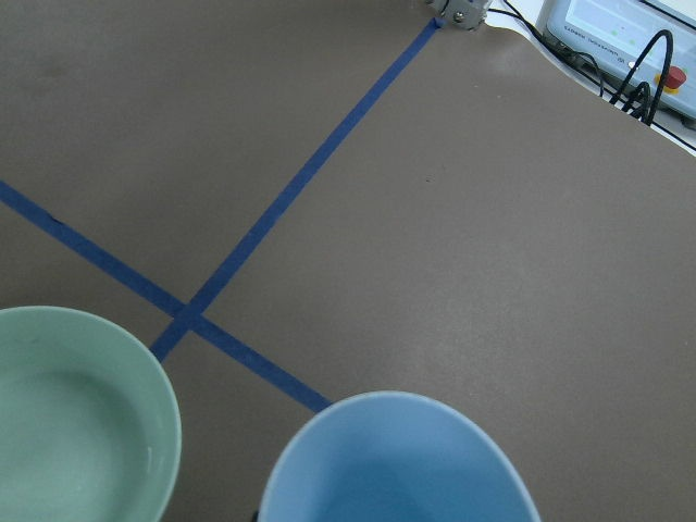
The distance from the camera to the spot at pixel (662, 380) is 346 millimetres.
A straight line from the spot at pixel (398, 235) to the spot at pixel (148, 119) would be 185 millimetres long.
Measured from the camera, the spot at pixel (148, 119) is 335 millimetres away.
From the lens, the spot at pixel (648, 163) is about 452 millimetres away.
